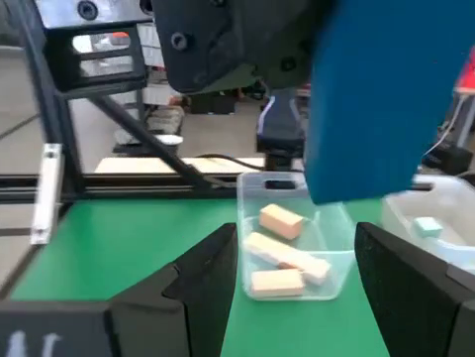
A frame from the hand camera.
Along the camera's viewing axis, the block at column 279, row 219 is 47.0 centimeters out.
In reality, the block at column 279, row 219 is 3.7 centimeters wide.
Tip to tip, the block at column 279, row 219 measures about 6.8 centimeters.
